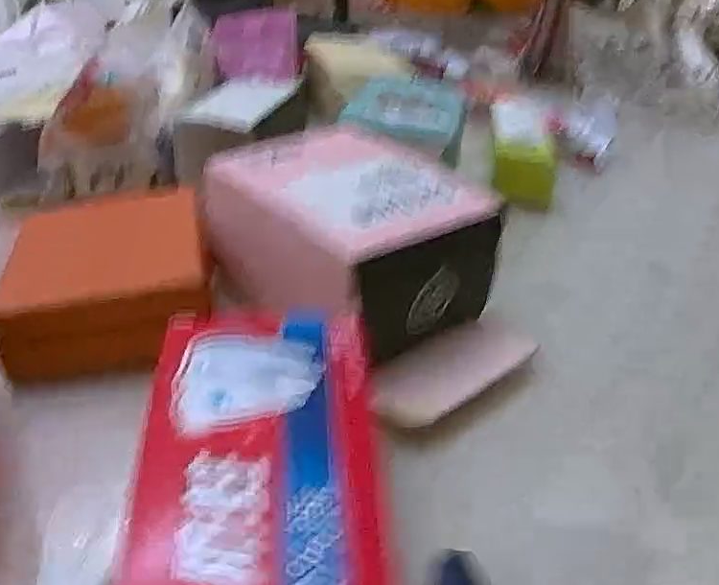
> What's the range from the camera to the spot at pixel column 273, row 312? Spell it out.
eighteen centimetres
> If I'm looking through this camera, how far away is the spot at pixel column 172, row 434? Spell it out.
eleven centimetres
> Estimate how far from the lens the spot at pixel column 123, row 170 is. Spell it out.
twenty-six centimetres
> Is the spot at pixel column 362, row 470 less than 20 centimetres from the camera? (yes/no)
yes
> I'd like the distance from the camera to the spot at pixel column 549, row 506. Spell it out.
fourteen centimetres
